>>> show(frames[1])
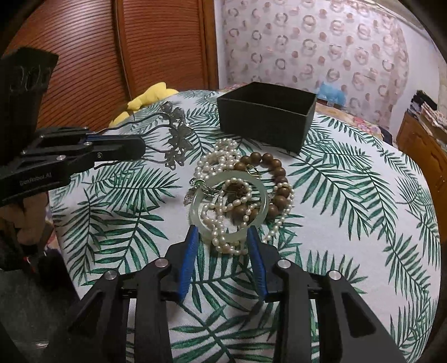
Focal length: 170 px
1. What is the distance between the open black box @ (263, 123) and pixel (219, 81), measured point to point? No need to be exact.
That's roughly 247 centimetres.
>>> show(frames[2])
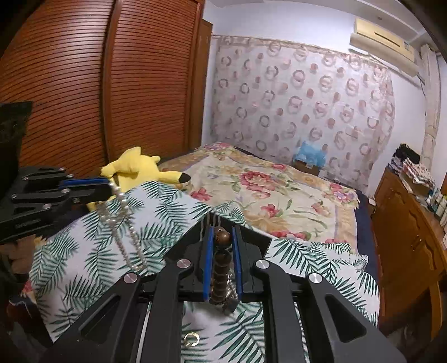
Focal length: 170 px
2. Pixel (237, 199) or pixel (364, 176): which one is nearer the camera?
It's pixel (237, 199).
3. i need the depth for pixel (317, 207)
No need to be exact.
94 centimetres.
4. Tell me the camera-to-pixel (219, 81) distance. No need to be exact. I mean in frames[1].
Estimated at 218 centimetres.
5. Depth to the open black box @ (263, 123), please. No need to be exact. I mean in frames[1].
I'd say 21 centimetres.
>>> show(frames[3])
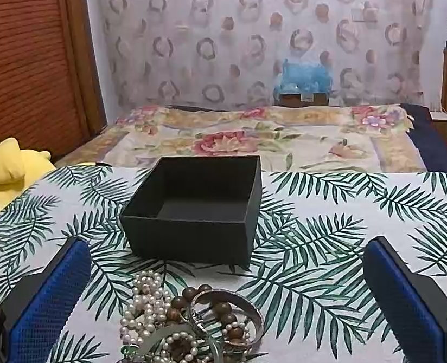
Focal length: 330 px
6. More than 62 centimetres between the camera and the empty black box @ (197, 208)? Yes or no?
no
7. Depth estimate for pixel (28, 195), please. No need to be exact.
Roughly 49 centimetres.
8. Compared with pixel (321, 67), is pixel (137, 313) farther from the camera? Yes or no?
no
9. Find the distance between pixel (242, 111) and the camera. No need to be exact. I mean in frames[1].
It's roughly 21 centimetres from the lens.
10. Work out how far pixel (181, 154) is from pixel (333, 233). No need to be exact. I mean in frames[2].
Around 121 centimetres.
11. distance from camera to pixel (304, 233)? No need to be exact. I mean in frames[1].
Around 14 centimetres.
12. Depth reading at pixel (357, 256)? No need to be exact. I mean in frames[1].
It's about 11 centimetres away.
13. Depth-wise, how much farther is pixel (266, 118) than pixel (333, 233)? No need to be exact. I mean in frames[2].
About 116 centimetres.
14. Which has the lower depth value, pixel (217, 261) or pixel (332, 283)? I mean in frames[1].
Pixel (332, 283), it seems.
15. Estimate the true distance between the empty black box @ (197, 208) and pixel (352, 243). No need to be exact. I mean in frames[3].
Best guess: 19 centimetres.
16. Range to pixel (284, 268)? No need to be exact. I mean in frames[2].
Depth: 28 centimetres.
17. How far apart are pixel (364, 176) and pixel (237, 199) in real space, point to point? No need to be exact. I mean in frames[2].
Around 169 centimetres, point to point.
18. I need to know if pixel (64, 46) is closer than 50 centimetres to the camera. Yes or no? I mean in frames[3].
no
